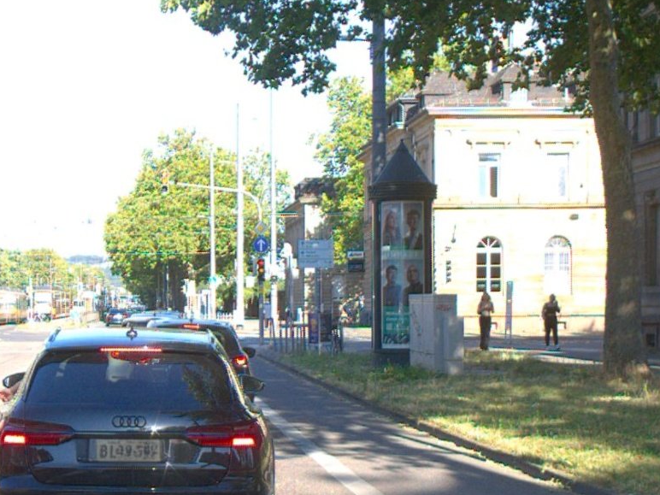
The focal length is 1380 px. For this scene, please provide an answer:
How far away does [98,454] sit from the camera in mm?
8073

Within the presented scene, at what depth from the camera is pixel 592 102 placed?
25095 mm

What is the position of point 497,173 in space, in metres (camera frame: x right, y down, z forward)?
(8.10, -3.37, 69.12)

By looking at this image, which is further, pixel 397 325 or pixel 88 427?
pixel 397 325

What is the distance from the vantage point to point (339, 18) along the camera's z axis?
2774cm

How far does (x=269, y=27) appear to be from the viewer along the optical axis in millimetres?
27427

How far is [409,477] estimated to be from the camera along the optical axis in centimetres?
1363

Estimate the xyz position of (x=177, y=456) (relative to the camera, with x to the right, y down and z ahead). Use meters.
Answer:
(-0.89, 1.17, 8.02)

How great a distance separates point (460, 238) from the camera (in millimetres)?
68488

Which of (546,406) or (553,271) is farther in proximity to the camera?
(553,271)

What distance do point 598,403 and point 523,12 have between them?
30.4 feet

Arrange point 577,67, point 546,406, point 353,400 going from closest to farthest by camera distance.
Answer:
point 546,406
point 353,400
point 577,67

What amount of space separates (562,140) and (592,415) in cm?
5175

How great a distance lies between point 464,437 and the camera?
675 inches

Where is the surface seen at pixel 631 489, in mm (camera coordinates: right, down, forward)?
(2516, 1947, 11915)

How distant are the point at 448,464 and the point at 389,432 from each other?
13.8 feet

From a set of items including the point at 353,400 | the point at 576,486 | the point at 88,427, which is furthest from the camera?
the point at 353,400

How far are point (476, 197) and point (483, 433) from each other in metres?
52.3

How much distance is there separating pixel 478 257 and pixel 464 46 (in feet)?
160

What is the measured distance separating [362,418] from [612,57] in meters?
12.4

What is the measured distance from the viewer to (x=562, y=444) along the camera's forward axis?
1531 centimetres

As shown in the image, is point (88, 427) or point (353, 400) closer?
point (88, 427)

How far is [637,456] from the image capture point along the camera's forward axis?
13635 millimetres
